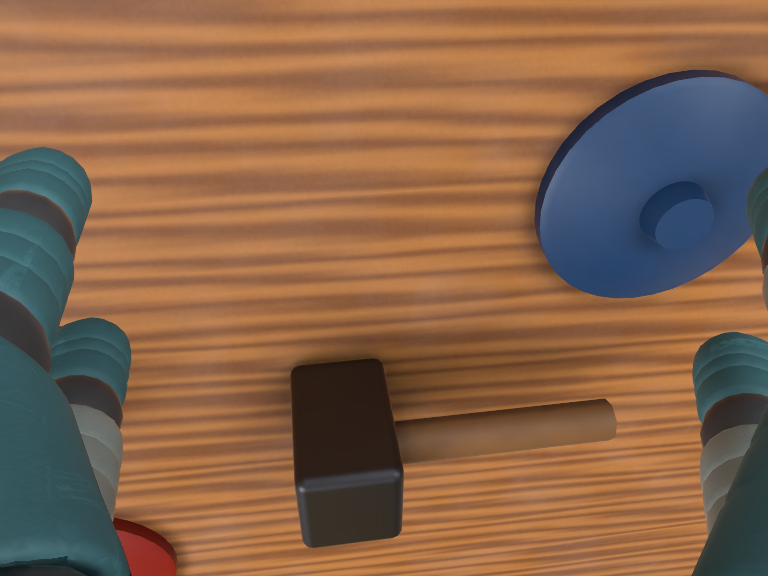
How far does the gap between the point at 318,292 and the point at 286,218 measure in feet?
0.13

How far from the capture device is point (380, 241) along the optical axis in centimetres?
27.7

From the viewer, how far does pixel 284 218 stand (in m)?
0.26

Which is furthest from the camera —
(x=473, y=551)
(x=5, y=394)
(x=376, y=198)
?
(x=473, y=551)

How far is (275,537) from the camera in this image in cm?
40.7

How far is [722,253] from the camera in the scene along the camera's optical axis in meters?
0.29

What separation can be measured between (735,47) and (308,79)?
158mm

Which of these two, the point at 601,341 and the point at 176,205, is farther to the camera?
the point at 601,341

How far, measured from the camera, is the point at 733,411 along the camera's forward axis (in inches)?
4.49

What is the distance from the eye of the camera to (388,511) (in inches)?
11.01

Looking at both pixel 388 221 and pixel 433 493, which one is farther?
pixel 433 493

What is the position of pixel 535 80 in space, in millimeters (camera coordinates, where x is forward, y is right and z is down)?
(241, 55, -76)

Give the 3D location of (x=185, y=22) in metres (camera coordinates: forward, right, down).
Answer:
(0.212, -0.064, -0.085)

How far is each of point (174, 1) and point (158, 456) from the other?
23.0cm

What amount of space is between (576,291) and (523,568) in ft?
0.86

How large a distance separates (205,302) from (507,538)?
0.28 meters

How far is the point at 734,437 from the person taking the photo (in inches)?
4.26

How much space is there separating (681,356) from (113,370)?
1.012 ft

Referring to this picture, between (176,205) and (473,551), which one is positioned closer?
(176,205)

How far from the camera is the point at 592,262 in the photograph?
0.938 feet

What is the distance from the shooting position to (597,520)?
0.45m

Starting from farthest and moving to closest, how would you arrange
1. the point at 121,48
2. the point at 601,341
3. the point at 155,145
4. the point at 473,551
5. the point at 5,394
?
the point at 473,551, the point at 601,341, the point at 155,145, the point at 121,48, the point at 5,394

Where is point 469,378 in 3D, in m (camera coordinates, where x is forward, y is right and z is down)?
(0.339, 0.044, 0.047)
